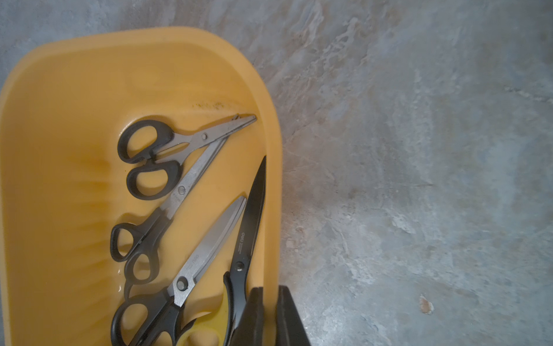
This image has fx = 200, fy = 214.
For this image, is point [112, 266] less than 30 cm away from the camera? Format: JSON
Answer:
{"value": true}
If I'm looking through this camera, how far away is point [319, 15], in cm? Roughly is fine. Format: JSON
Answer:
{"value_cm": 14}
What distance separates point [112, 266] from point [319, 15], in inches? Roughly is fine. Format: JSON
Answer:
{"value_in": 10}
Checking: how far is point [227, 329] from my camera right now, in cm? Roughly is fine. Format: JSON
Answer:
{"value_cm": 14}
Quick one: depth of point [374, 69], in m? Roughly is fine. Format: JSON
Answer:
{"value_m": 0.13}
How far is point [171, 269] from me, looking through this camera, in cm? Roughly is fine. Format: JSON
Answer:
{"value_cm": 16}
